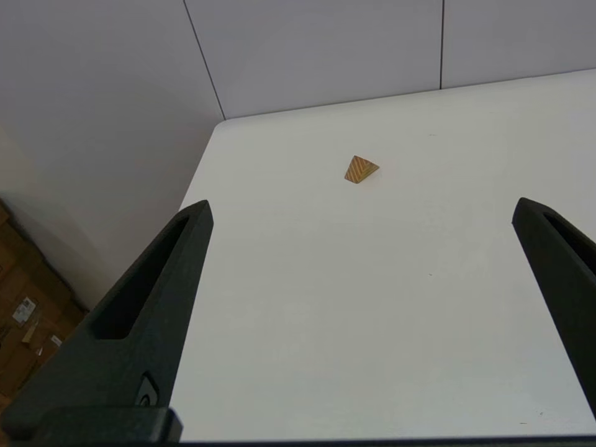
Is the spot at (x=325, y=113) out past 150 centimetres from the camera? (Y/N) N.
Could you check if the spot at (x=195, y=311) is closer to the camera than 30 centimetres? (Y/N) N.
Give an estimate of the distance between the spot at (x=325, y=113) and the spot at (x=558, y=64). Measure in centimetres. 41.5 centimetres.
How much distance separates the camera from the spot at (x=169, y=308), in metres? 0.089 metres.
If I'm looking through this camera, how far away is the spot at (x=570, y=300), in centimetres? 8.5 centimetres.
